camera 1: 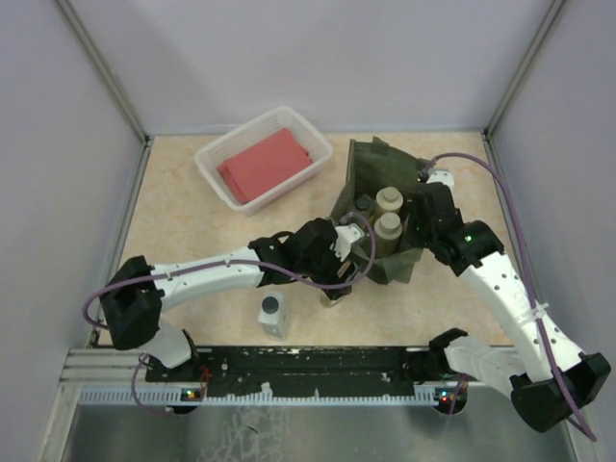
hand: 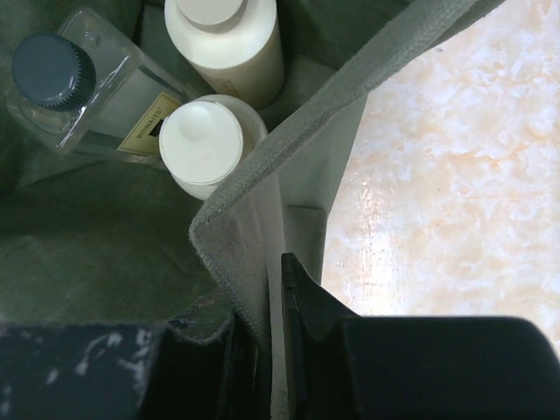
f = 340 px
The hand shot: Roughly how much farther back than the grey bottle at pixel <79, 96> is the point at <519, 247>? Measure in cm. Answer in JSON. {"answer_cm": 16.4}
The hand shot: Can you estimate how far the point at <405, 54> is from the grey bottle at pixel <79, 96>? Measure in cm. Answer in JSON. {"answer_cm": 16.2}
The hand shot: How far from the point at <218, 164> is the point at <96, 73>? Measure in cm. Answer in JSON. {"answer_cm": 7.6}
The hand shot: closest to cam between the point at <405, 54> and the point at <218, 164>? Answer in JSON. {"answer": "point at <405, 54>"}
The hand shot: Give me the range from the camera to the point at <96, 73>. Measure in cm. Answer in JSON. {"answer_cm": 17.4}
